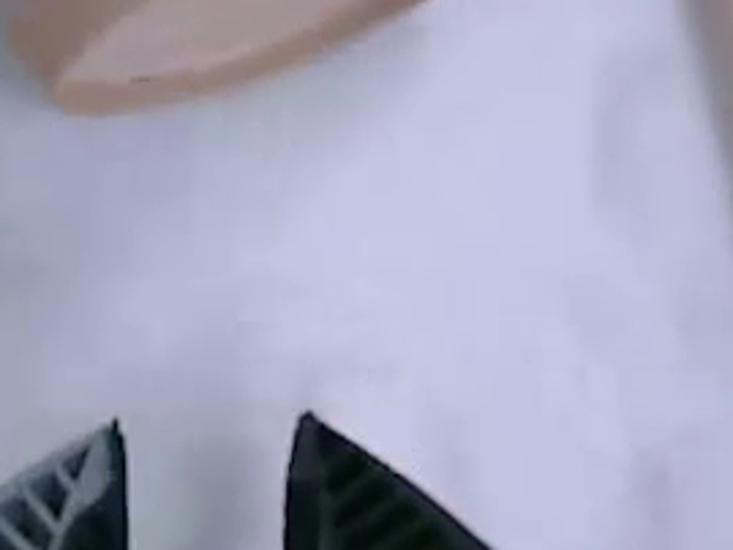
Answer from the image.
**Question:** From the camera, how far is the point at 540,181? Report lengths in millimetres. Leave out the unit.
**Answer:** 150

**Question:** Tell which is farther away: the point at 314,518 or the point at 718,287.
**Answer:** point at 718,287

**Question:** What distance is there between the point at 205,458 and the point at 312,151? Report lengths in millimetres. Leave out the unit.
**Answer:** 40

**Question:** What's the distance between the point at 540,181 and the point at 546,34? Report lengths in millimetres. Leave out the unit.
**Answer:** 18

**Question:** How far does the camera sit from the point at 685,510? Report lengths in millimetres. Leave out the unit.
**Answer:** 143

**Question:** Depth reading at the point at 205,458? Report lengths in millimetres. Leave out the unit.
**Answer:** 149

